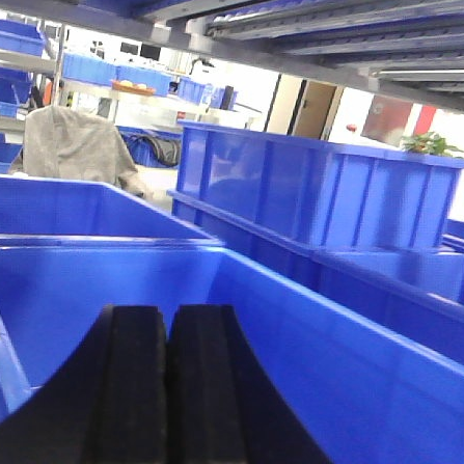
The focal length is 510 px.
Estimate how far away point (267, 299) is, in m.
0.58
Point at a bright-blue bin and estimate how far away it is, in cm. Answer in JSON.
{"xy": [320, 193], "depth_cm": 78.2}
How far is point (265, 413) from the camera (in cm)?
8.3
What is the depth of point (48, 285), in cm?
57.9
